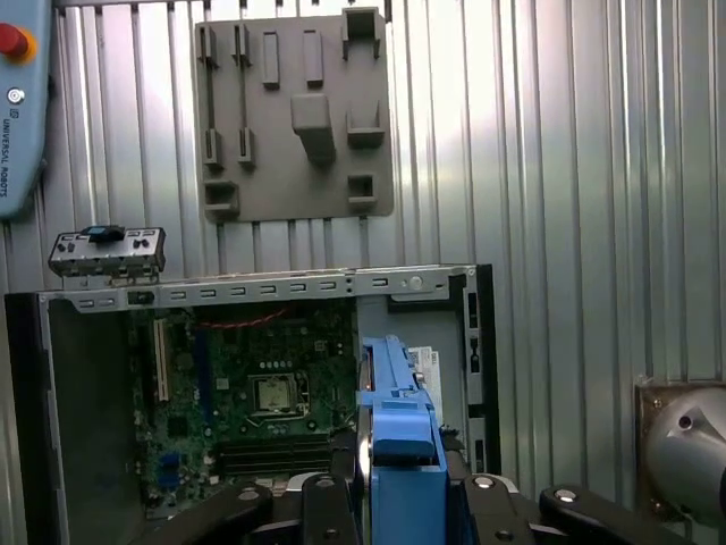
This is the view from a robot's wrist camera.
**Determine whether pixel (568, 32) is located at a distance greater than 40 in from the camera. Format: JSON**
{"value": false}

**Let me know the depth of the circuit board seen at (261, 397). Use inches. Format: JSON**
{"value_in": 19.0}

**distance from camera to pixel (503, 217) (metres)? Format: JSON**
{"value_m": 0.501}

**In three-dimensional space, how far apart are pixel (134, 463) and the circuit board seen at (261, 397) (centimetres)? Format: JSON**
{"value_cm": 15.6}

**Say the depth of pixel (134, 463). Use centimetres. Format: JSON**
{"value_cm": 48.1}

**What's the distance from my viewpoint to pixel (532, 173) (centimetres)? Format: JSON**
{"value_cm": 49.9}

